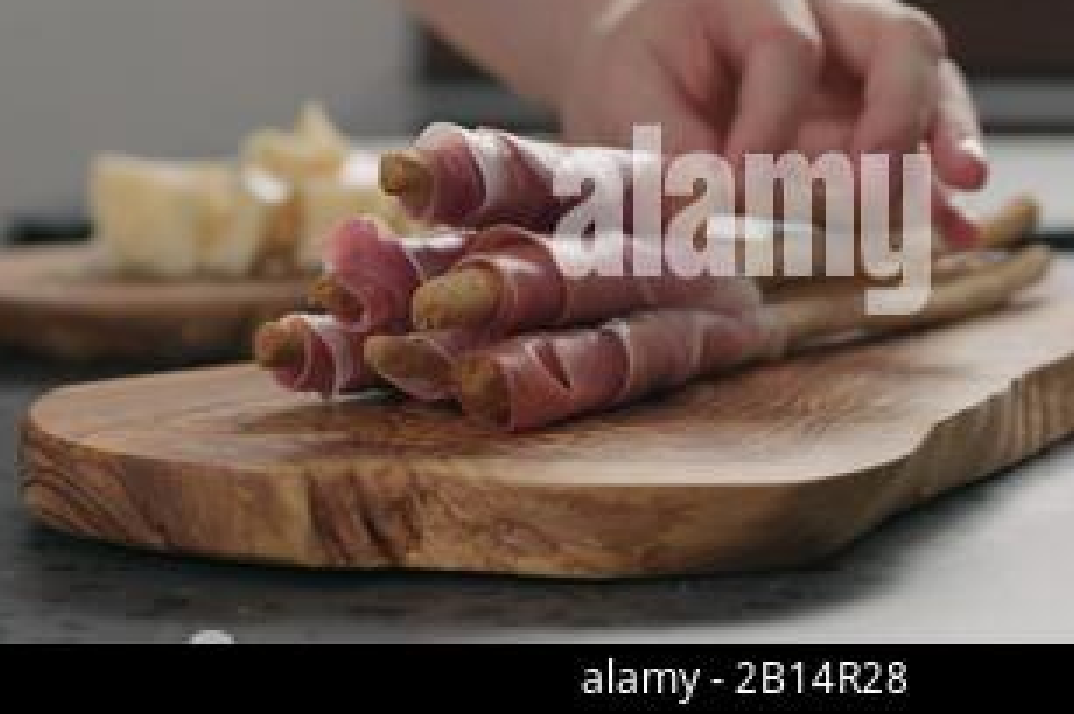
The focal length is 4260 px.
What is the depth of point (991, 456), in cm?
112.9
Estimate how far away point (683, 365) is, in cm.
112.4
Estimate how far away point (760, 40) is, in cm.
122.8
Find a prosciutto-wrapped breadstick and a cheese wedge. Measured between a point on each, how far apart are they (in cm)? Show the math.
Prosciutto-wrapped breadstick: at (561, 299), depth ≈ 107.0 cm
Cheese wedge: at (152, 211), depth ≈ 139.6 cm
Offset in the image plane ≈ 15.1 cm
Depth offset = 139.6 − 107.0 = 32.6 cm
Straight-line distance = √(offset in the image plane² + depth offset²) = √(15.1² + 32.6²) = 35.9 cm
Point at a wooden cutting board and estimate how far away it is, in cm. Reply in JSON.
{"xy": [589, 474], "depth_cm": 100.5}
